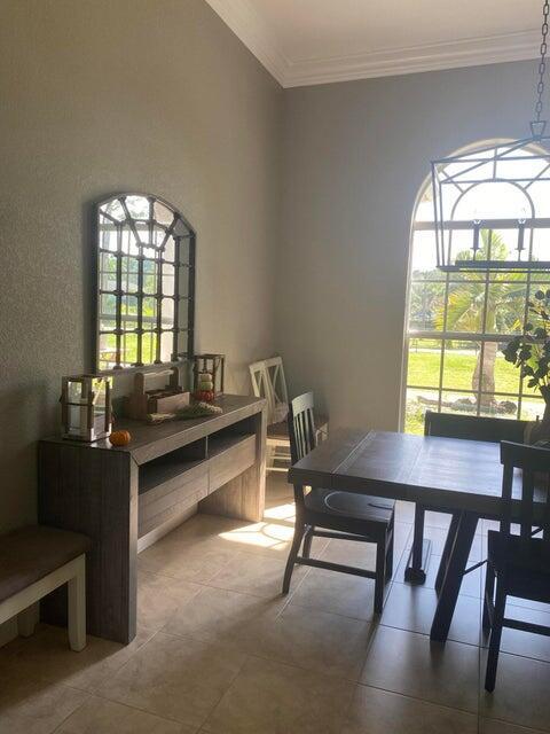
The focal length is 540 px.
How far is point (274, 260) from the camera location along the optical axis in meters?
4.49

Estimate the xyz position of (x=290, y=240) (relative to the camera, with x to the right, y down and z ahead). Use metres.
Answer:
(0.13, -1.05, 4.51)

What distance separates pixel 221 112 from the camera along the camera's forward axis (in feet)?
11.4

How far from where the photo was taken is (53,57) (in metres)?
2.13

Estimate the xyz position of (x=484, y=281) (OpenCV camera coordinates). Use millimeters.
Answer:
(1579, -644, 4105)

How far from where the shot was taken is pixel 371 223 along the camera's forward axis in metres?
4.25

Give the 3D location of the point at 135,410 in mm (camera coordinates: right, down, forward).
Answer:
(-676, 209, 2641)

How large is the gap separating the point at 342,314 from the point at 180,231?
1755 mm

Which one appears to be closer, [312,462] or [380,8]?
[312,462]

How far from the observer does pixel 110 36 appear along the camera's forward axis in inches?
95.7

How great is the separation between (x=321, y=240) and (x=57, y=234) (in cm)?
259

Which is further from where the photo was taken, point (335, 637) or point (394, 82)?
point (394, 82)

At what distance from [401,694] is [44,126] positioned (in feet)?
8.10

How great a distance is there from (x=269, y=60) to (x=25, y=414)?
3.25m

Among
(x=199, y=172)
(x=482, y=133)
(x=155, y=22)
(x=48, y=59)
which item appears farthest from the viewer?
(x=482, y=133)

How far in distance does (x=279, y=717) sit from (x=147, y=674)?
503 millimetres

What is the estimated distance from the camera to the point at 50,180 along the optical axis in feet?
7.07

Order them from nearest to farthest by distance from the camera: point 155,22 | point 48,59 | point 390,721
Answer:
1. point 390,721
2. point 48,59
3. point 155,22

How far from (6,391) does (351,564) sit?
6.14 ft

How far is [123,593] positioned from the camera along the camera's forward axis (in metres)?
2.11

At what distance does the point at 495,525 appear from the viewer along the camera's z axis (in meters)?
3.55

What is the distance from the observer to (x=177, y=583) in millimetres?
2582

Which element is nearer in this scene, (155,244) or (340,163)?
(155,244)
